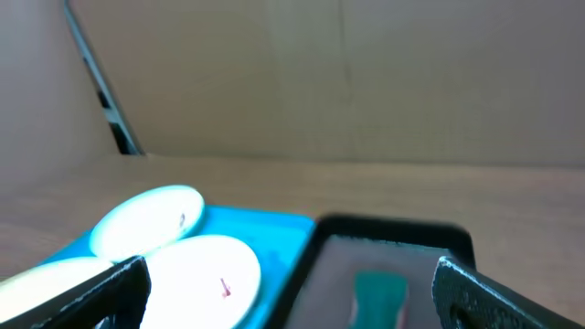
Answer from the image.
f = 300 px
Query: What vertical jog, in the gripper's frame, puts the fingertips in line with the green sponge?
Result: down: 169mm
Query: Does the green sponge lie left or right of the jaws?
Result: right
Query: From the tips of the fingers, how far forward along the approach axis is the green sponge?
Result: around 151mm
